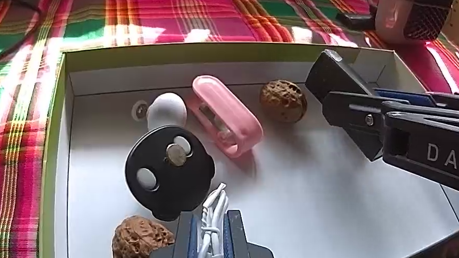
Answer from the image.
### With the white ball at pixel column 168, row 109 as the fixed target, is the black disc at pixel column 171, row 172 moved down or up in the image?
Up.

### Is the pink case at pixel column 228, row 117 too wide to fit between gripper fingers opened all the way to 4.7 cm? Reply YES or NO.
NO.

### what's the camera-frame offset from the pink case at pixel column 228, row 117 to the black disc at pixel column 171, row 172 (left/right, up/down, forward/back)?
Left 2.7 cm, then down 2.6 cm, then back 2.2 cm.

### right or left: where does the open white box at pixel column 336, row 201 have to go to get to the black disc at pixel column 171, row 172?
Left.

